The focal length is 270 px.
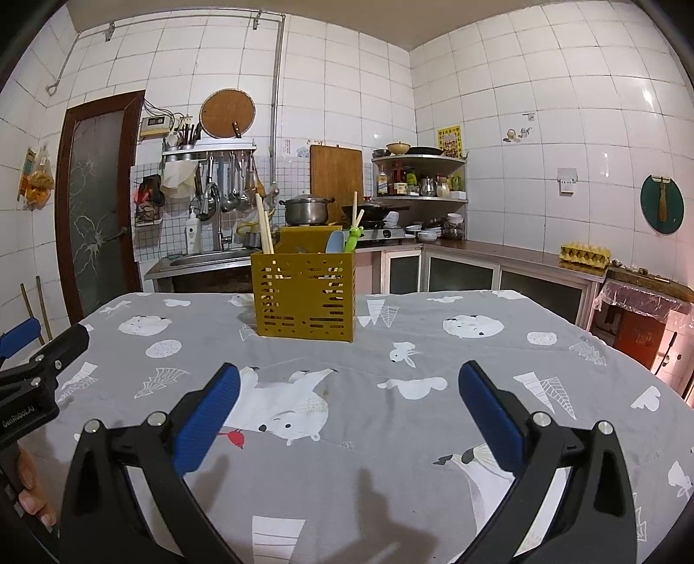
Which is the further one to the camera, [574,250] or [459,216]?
[459,216]

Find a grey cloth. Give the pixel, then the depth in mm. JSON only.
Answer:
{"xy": [391, 434], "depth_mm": 208}

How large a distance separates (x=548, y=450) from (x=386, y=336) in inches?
14.15

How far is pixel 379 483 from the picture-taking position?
0.512 ft

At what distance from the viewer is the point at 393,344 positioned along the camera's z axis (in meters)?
0.376

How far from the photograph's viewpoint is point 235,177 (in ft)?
4.769

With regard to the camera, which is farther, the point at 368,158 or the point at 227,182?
the point at 368,158

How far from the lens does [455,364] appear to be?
31.4cm

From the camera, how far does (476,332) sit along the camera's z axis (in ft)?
1.295

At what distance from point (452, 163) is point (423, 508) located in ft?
7.163

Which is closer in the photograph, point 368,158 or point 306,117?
point 306,117

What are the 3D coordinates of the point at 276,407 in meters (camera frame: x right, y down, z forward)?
(-0.072, 0.124, 0.244)

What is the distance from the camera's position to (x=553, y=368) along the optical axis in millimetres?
265

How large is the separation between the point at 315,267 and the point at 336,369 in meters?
0.143

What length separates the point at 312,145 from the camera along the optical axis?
5.592 feet

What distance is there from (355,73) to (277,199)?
1.323 m

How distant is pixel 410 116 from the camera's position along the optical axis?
209.5cm

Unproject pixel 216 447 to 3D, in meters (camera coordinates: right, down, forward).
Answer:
(-0.114, 0.142, 0.180)
